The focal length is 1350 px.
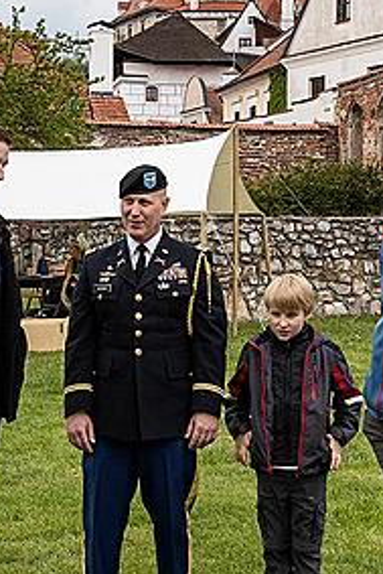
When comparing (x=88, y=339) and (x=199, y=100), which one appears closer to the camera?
(x=88, y=339)

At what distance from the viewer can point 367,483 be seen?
8.13m

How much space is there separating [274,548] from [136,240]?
1.32 m

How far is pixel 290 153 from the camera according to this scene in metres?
28.8

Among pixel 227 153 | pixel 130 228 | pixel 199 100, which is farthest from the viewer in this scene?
pixel 199 100

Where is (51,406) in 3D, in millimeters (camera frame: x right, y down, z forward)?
(-1156, 986, 11234)

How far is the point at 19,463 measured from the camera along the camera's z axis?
8.74 metres

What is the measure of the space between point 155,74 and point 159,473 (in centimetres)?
6482

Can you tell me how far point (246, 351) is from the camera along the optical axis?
17.6 feet

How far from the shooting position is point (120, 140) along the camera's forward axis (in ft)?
94.8

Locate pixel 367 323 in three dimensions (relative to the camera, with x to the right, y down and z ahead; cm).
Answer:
(239, 49, 1846)

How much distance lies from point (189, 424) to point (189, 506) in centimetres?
42

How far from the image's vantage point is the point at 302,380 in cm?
525

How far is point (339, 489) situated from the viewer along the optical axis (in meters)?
7.94

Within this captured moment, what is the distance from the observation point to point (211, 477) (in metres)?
8.37

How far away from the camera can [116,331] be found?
5129 millimetres

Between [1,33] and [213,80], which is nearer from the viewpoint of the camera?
[1,33]

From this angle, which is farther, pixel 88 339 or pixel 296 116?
pixel 296 116

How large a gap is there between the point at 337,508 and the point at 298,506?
2.25 meters

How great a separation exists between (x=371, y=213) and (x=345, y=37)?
48.8 ft

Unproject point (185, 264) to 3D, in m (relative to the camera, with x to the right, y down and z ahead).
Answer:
(-0.02, -0.09, 5.16)

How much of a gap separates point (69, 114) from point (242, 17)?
56070 mm

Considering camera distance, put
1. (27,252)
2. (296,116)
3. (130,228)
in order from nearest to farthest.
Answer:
(130,228) → (27,252) → (296,116)
